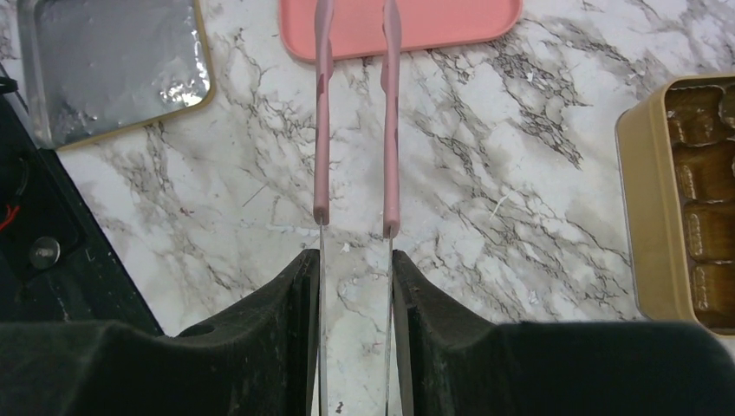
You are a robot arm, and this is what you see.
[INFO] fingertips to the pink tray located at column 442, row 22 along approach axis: 10.8 inches
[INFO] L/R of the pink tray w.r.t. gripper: right
